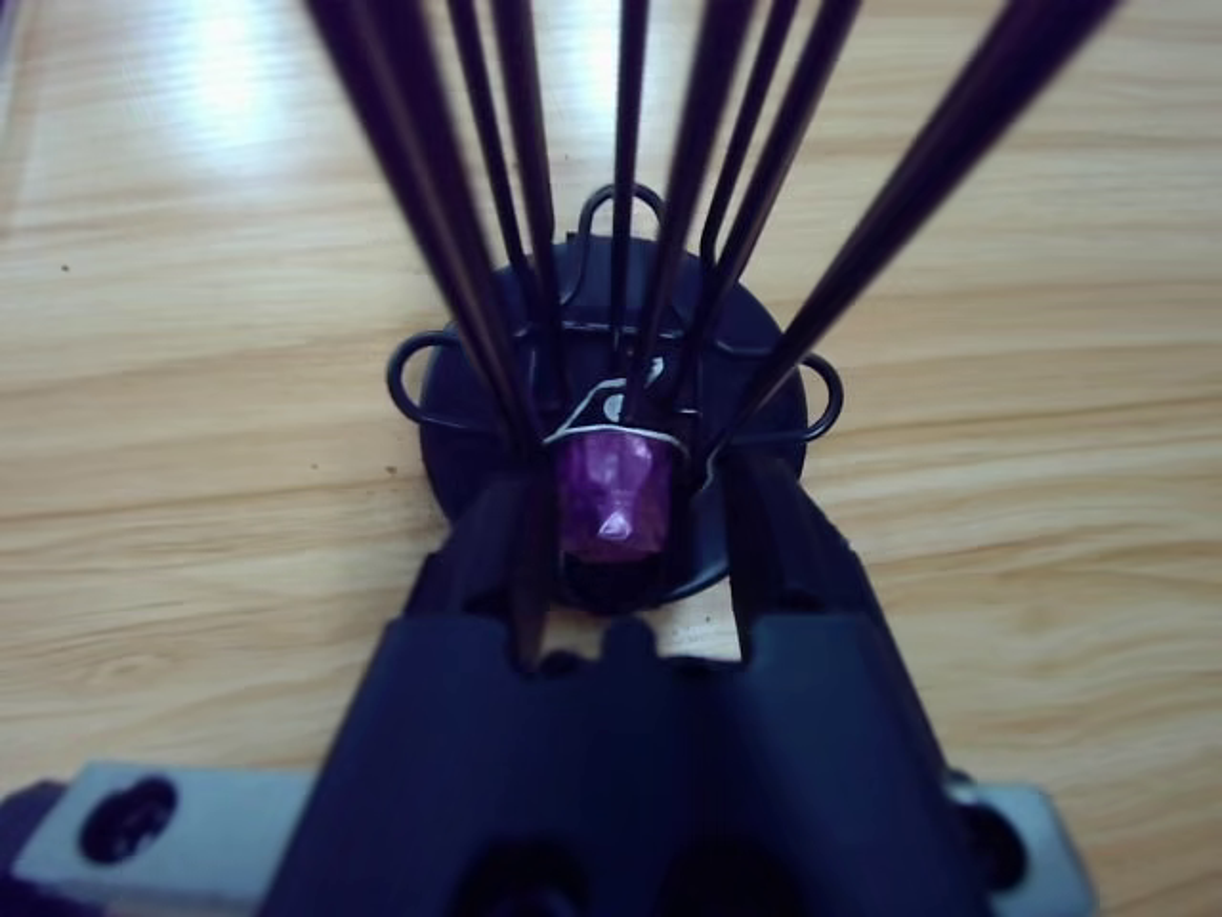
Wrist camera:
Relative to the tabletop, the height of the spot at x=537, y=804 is 10.9 centimeters.
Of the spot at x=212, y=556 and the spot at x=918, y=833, the spot at x=918, y=833 is higher.
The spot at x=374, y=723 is 10.2 centimeters above the tabletop.
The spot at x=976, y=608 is 0.0 centimeters above the tabletop.
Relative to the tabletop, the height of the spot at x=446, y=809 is 10.8 centimeters.
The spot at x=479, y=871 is 11.1 centimeters above the tabletop.
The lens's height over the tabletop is 16.4 centimeters.
